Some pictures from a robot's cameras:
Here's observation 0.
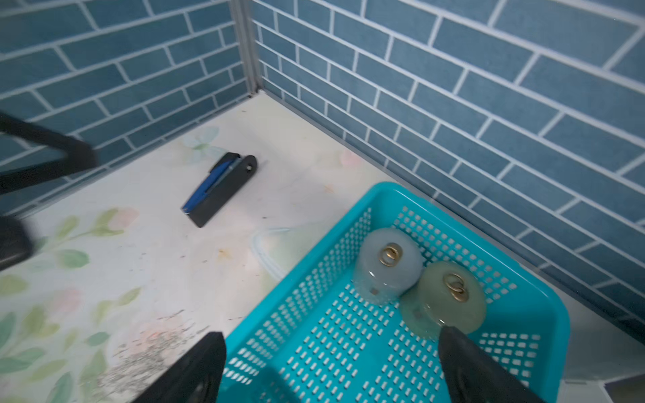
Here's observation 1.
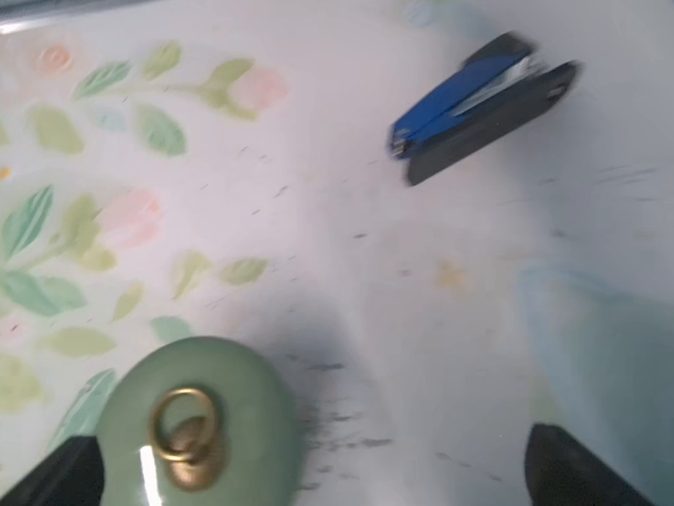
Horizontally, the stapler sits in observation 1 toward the right.
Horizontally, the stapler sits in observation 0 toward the left.
